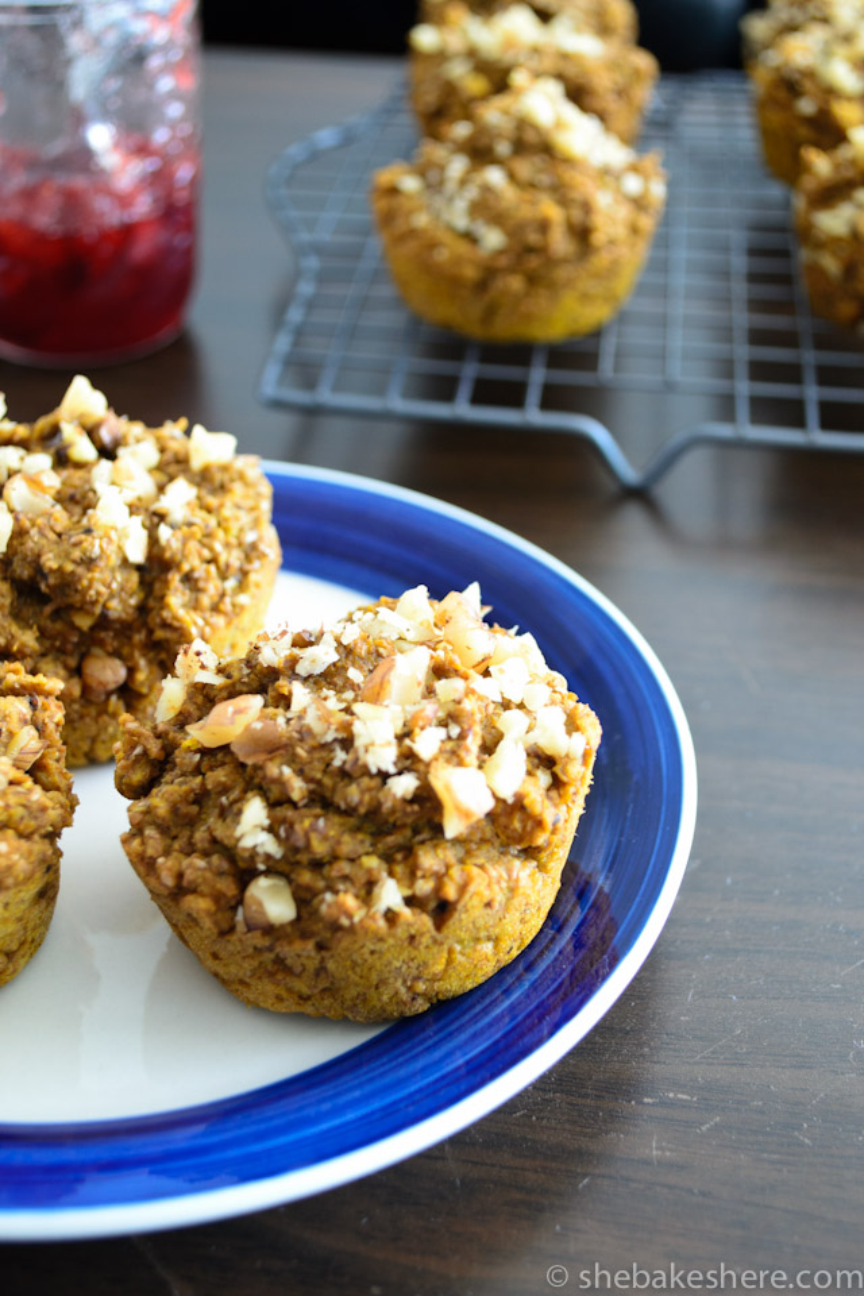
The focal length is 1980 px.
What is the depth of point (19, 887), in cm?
30.1
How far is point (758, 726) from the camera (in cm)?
39.9
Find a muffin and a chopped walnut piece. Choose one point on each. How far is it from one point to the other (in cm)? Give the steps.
Muffin: at (359, 805), depth ≈ 29.7 cm
Chopped walnut piece: at (461, 797), depth ≈ 29.4 cm
Difference across the image ≈ 1.5 cm
Depth difference = 29.7 - 29.4 = 0.3 cm
Distance = √(difference across the image² + depth difference²) = √(1.5² + 0.3²) = 1.5 cm
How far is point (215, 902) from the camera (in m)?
0.299
